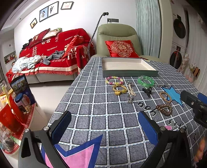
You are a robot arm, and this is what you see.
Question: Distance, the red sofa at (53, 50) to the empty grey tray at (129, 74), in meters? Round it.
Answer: 1.74

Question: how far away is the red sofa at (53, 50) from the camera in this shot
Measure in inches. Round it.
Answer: 52

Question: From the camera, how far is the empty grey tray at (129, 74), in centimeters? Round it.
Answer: 35

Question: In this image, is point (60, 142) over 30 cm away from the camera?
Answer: No

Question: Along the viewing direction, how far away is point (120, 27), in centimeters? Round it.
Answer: 106

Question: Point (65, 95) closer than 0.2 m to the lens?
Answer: No

